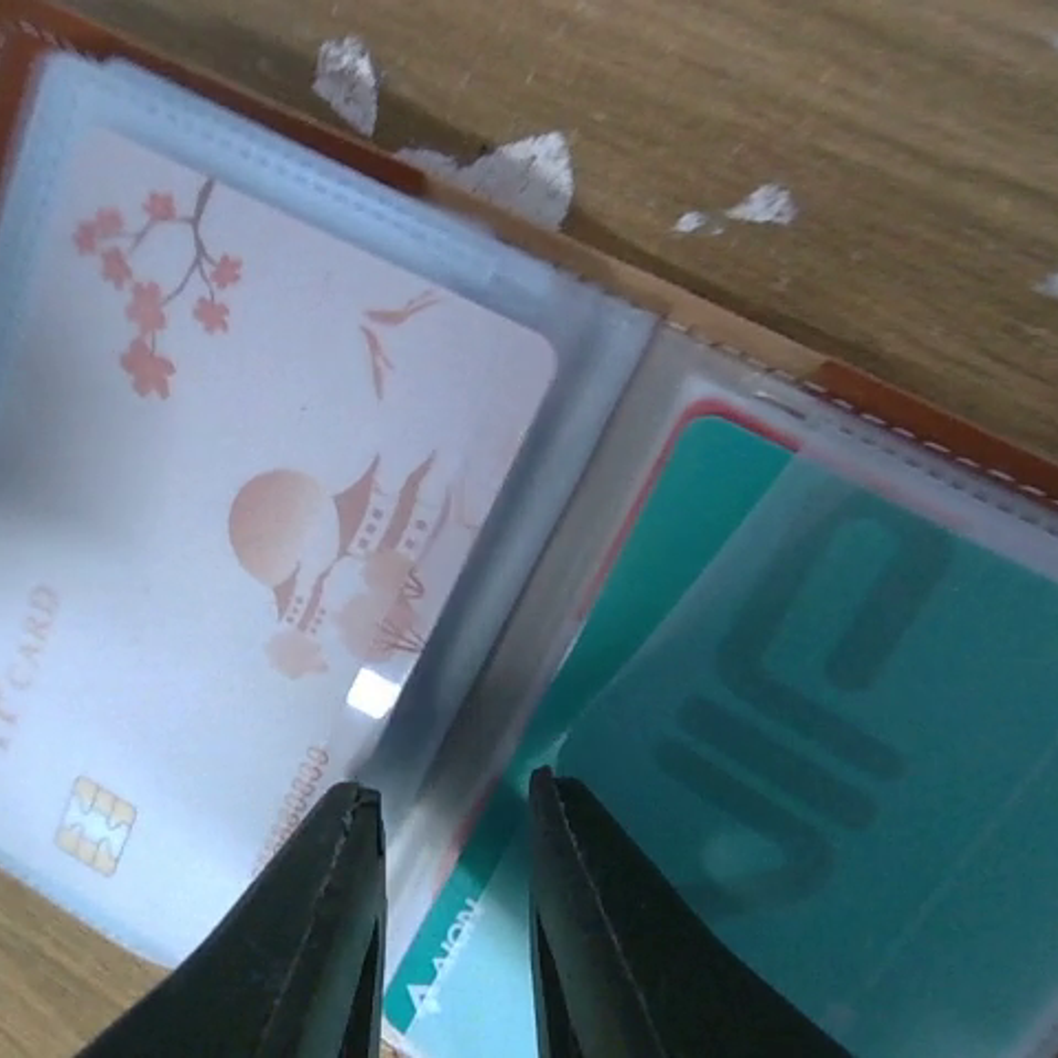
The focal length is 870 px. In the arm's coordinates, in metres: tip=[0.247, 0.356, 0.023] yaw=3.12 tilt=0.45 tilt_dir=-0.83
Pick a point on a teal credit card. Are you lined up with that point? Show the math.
Teal credit card: pixel (873, 739)
Going straight down, the gripper lands at: (460, 824)
Error right in the image ≈ 0.042 m
Error up in the image ≈ 0.016 m
Image right, in the arm's axes = (cos(yaw), sin(yaw)) = (cos(3.12), sin(3.12)) = (-1.000, 0.022)
Image up, in the arm's axes = (-sin(yaw), cos(yaw)) = (-0.022, -1.000)
Move = error right × image right + error up × image up = 0.042 × (-1.000, 0.022) + 0.016 × (-0.022, -1.000) = (-0.042, -0.015) m
New position = tip + move = (0.247, 0.356) + (-0.042, -0.015) = (0.205, 0.341) m
Length of the move = √((-0.042)² + (-0.015)²) = 0.045 m
Lined up (within 0.02 m)? 0.045 ≥ 0.02, so no
